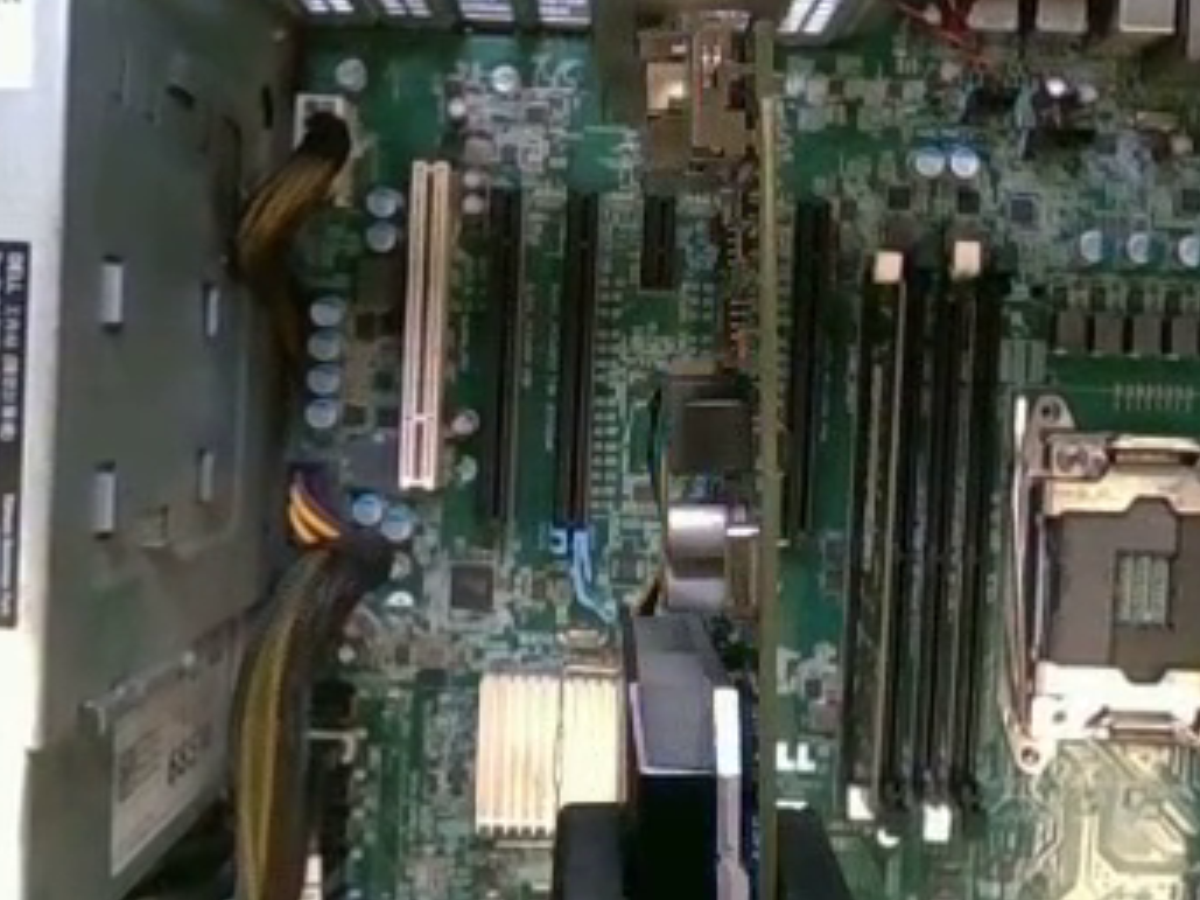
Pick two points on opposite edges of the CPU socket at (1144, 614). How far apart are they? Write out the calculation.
Physical size: about 8.2 cm
Edges: (1138, 739), (1153, 434)
Apparent size = sqrt((1153 - 1138)^2 + (739 - 434)^2) = 305 px
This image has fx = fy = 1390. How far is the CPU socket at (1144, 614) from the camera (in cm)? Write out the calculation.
Depth = focal length * physical size / apparent size = 1390 * 8.2 / 305 = 37.4 cm
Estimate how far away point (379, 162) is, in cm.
37.0
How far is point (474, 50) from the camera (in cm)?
36.9
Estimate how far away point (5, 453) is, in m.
0.230
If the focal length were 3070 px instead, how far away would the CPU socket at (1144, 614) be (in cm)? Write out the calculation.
Depth = focal length * physical size / apparent size = 3070 * 8.2 / 305 = 82.5 cm
